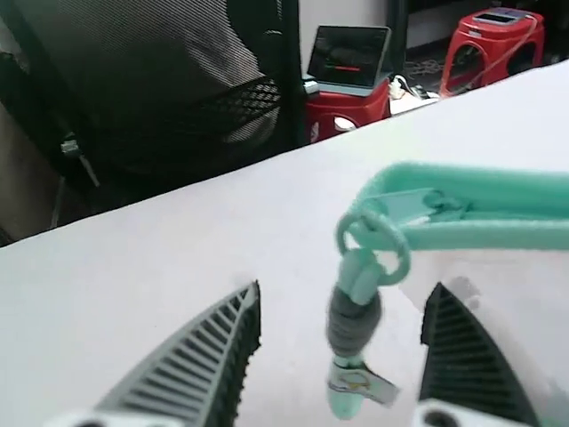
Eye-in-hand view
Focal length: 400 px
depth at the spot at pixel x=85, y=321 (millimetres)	359
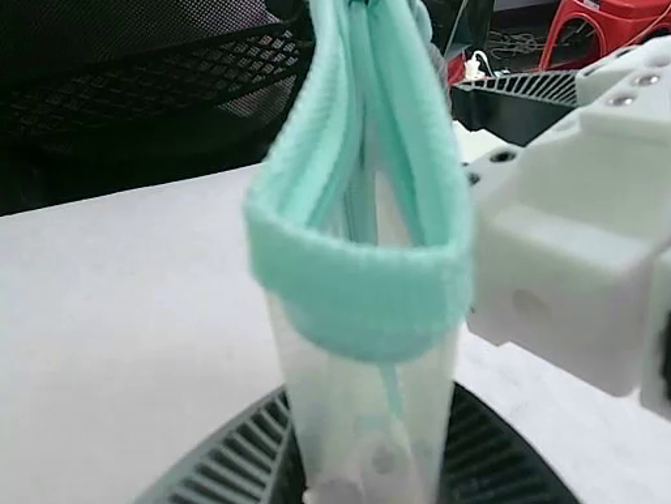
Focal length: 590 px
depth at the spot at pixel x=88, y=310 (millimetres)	330
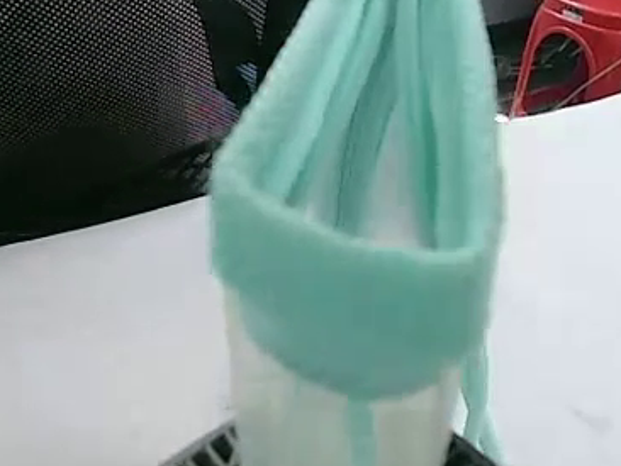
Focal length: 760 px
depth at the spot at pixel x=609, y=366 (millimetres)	315
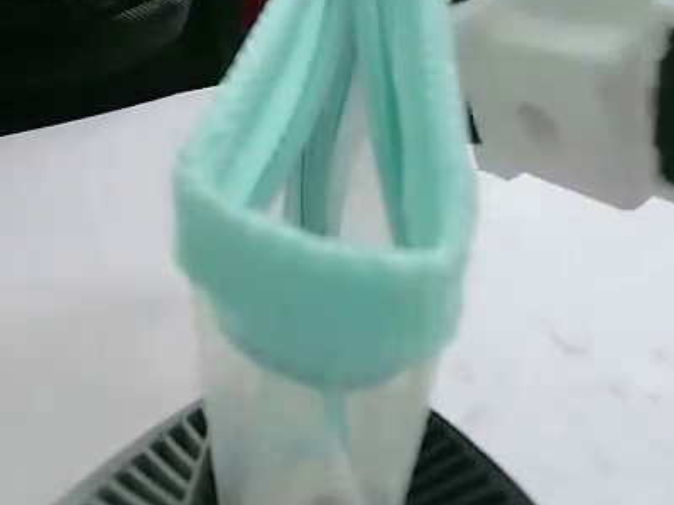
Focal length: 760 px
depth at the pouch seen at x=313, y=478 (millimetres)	101
